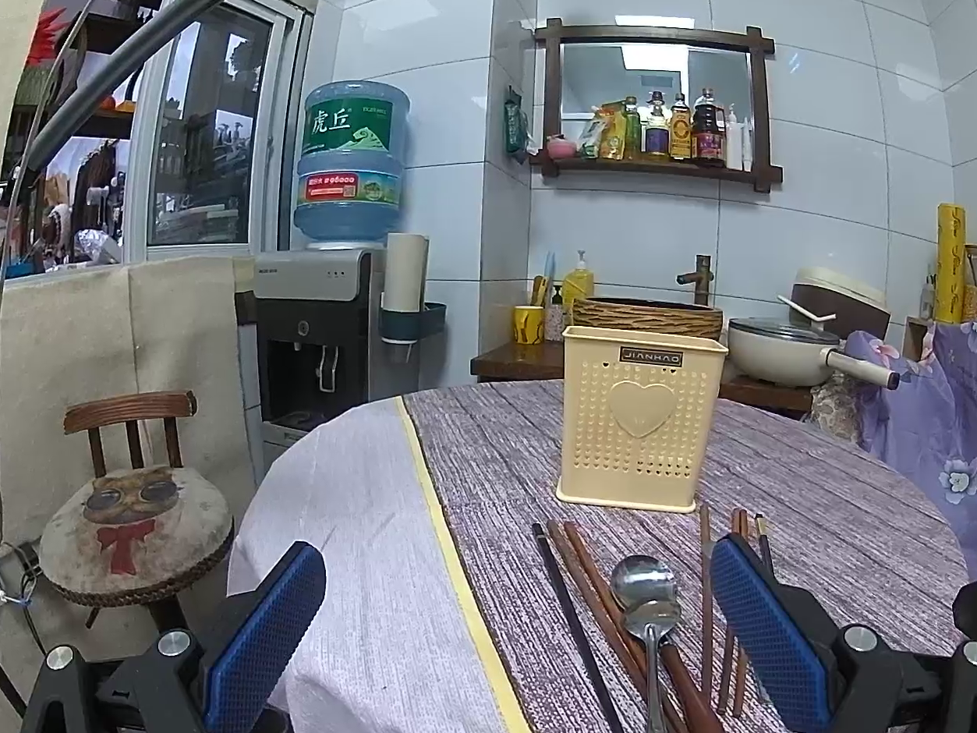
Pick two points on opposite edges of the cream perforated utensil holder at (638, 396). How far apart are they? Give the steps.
Real size ≈ 12.9 cm
Edges: (564, 413), (710, 426)
Apparent size = sqrt((710 - 564)^2 + (426 - 413)^2) = 147 px
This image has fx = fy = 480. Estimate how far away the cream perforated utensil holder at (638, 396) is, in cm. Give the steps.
Distance from the camera = focal length * real size / apparent size = 480 * 12.9 / 147 = 42.1 cm
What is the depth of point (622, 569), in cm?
29.8
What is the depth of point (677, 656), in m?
0.233
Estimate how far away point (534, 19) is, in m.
1.209
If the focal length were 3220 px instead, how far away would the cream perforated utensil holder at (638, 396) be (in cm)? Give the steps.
Distance from the camera = focal length * real size / apparent size = 3220 * 12.9 / 147 = 282.6 cm
